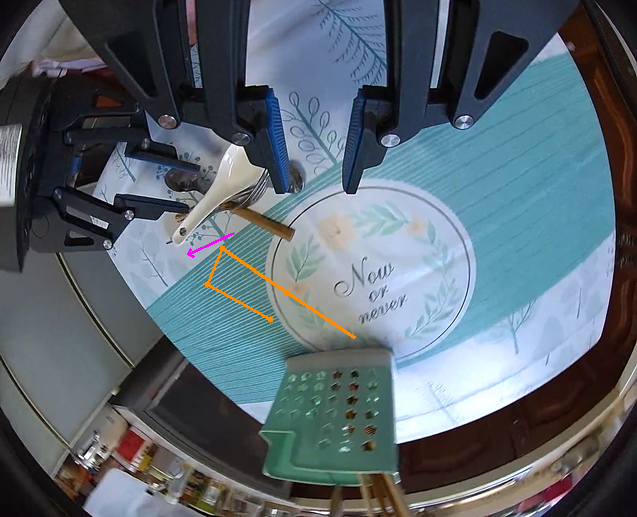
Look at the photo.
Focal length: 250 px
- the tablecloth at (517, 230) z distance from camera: 186 mm
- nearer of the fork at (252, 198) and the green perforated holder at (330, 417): the green perforated holder
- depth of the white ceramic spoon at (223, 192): 197 mm
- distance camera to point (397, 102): 63 mm
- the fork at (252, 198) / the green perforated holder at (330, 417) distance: 208 mm
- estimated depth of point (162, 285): 291 mm
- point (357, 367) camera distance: 223 mm
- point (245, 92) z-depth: 69 mm
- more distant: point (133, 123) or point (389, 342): point (389, 342)
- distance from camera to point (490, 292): 215 mm
